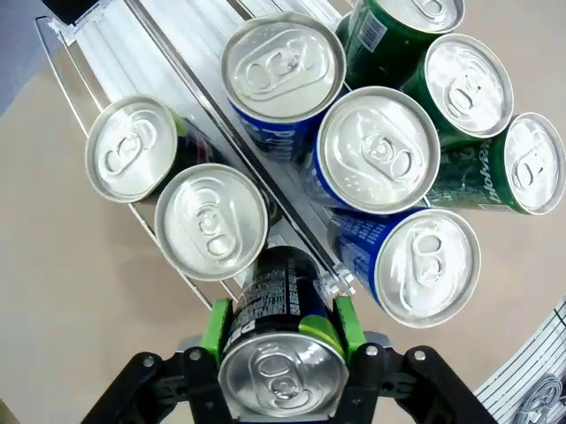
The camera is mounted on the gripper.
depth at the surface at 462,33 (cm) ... 25.8
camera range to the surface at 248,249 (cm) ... 13.2
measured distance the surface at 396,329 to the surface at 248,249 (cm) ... 20.8
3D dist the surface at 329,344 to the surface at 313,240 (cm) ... 16.1
